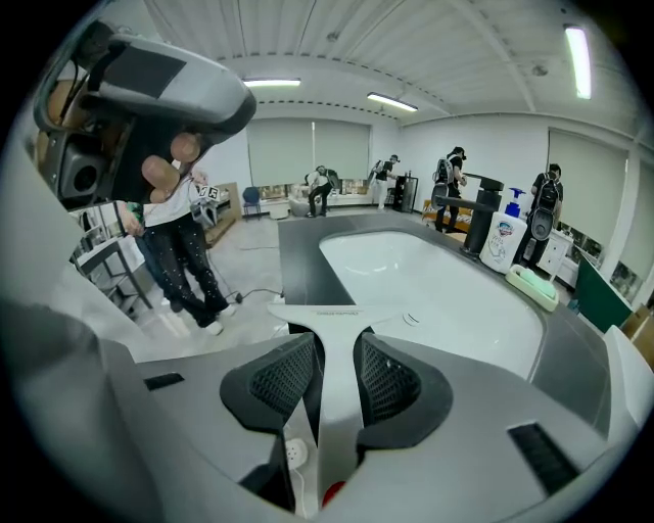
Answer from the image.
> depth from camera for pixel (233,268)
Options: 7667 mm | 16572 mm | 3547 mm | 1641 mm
1641 mm
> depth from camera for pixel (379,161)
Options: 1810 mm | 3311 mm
3311 mm
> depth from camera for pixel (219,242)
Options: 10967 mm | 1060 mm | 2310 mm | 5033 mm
2310 mm
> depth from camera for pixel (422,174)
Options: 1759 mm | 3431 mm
3431 mm
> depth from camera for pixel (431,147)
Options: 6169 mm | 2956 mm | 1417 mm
2956 mm
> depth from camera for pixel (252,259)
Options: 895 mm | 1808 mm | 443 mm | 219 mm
1808 mm
